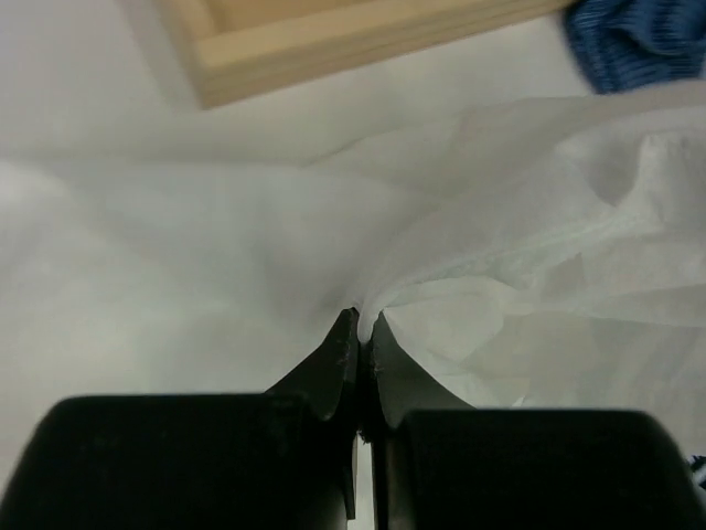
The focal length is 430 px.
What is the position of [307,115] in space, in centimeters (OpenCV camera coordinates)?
(-3.4, -10.0, 28.7)

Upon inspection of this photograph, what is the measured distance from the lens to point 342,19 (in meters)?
0.247

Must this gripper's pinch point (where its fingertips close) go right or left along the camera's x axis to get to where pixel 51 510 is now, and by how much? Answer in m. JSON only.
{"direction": "left", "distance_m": 0.022}

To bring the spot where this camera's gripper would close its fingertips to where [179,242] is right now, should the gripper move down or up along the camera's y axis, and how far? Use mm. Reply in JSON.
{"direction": "up", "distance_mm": 33}

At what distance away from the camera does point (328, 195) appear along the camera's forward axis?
0.935 ft

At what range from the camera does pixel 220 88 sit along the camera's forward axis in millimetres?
245

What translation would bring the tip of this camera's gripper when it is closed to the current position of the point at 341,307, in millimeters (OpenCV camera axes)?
(-12, 8, 132)

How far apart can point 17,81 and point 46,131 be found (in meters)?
0.030

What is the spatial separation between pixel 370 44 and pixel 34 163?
20.7 centimetres

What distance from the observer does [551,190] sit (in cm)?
22.2

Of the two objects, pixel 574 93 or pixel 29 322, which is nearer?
pixel 29 322

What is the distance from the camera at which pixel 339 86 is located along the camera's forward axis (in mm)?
297

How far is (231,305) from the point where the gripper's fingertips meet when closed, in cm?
13.3

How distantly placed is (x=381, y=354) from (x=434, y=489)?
72mm

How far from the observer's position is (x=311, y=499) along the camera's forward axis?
0.051 meters

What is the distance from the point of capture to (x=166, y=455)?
32 millimetres

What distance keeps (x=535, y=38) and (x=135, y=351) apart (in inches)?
15.45

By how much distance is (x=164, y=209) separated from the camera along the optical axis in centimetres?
25.0

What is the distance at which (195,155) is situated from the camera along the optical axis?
25.9 cm

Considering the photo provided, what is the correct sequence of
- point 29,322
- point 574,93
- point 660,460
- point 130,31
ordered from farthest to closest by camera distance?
point 574,93
point 130,31
point 29,322
point 660,460

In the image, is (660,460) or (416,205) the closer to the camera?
(660,460)

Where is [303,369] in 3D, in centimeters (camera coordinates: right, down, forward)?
(-1.2, 2.3, 9.4)

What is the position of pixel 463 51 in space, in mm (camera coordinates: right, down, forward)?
(83, -170, 339)

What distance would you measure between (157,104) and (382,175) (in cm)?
14.7

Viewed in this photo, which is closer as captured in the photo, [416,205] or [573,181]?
[573,181]

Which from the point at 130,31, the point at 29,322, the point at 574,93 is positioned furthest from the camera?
the point at 574,93

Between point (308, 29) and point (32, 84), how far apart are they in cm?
15.4
